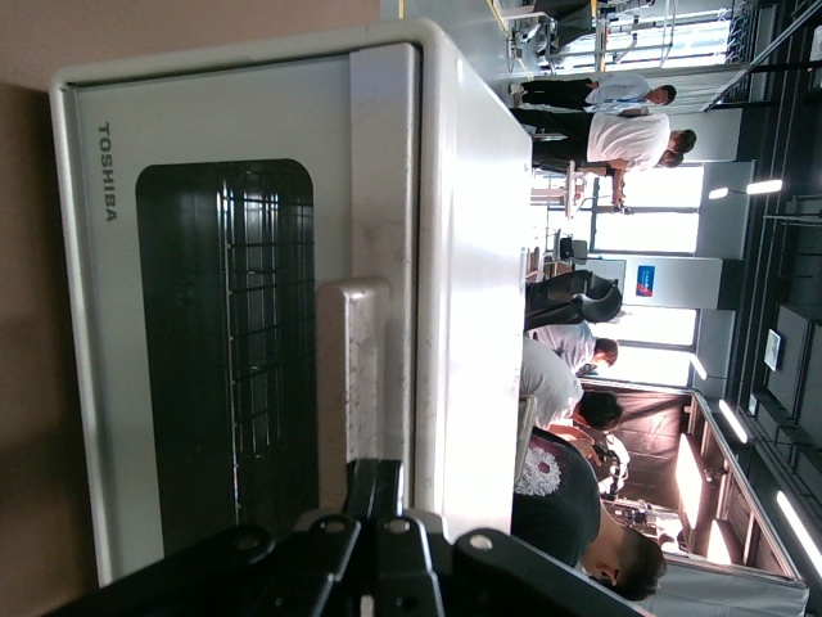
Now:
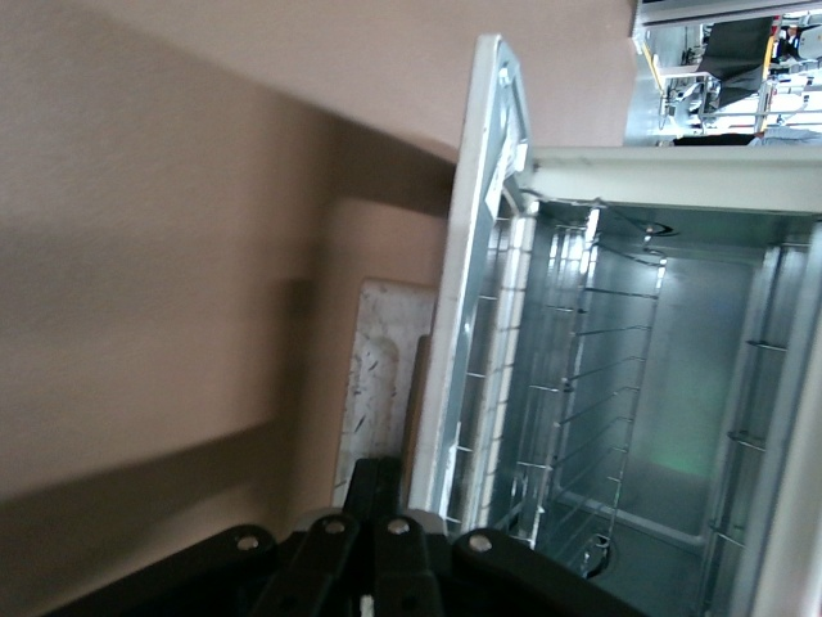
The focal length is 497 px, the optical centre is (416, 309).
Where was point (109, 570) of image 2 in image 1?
out of view
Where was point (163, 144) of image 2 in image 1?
out of view
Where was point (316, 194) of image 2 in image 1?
out of view
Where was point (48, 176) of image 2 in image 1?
out of view
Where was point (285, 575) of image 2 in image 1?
on the gripper
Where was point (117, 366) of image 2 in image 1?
out of view
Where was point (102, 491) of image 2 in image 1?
out of view
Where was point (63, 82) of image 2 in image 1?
out of view
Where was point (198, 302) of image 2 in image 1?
out of view
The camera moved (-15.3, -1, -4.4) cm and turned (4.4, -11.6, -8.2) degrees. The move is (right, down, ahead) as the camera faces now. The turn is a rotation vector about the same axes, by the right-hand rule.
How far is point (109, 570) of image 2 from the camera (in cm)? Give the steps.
Same point in image 1: out of view, so can't triangulate
Depth by eye ≈ 16.0 cm
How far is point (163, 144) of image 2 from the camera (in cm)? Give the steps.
Same point in image 1: out of view, so can't triangulate
Depth by eye ≈ 15.2 cm
